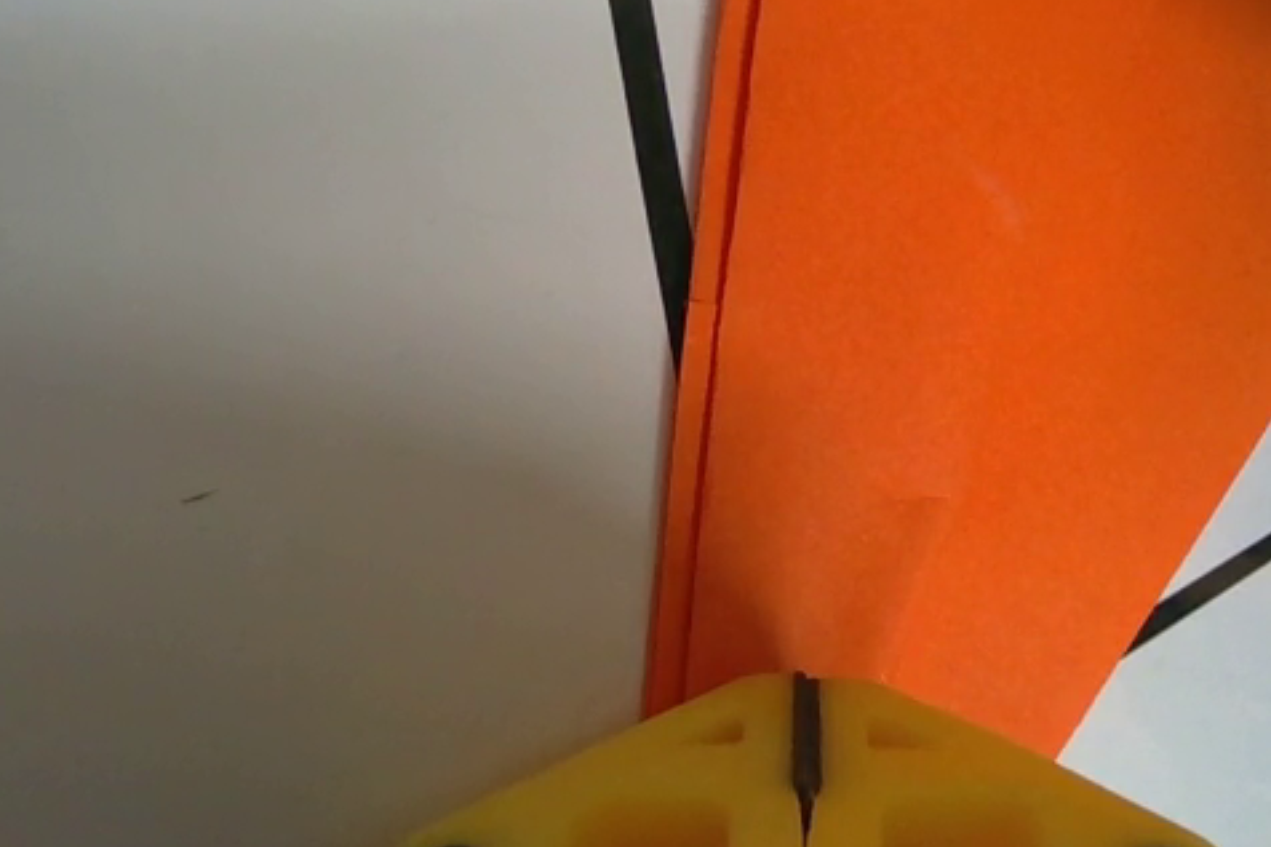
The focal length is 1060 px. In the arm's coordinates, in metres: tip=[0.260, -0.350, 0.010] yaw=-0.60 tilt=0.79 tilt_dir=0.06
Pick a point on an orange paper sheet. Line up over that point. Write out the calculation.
Orange paper sheet: at (994, 340)
Spot straight below the gripper: (777, 719)
Error right in the image ≈ 0.026 m
Error up in the image ≈ 0.034 m
Image right, in the arm's axes = (cos(yaw), sin(yaw)) = (cos(-0.60), sin(-0.60)) = (0.825, -0.565)
Image up, in the arm's axes = (-sin(yaw), cos(yaw)) = (0.565, 0.825)
Move = error right · image right + error up · image up = 0.026 · (0.825, -0.565) + 0.034 · (0.565, 0.825) = (0.041, 0.013) m
Goal = tip + move = (0.260, -0.350) + (0.041, 0.013) = (0.301, -0.337) m
Length of the move = √(0.041² + 0.013²) = 0.043 m
Lined up already (within 0.02 m)? 0.043 ≥ 0.02, so no
